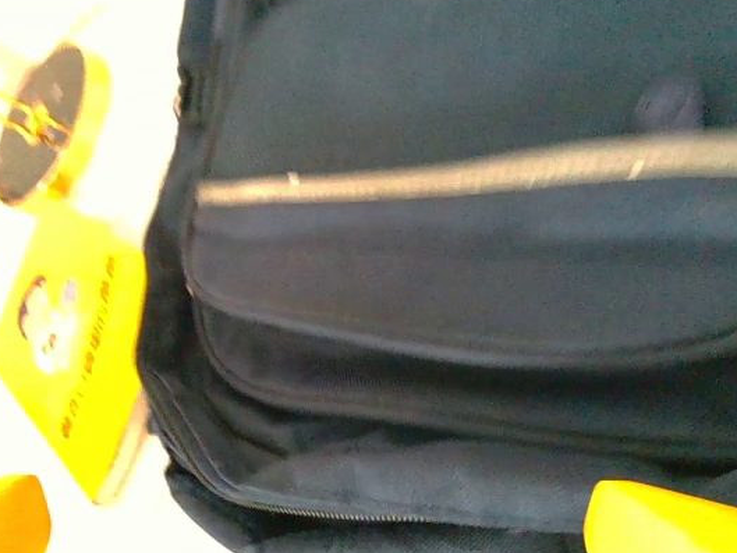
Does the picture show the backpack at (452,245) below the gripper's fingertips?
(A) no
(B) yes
A
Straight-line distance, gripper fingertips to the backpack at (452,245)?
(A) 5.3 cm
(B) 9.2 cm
B
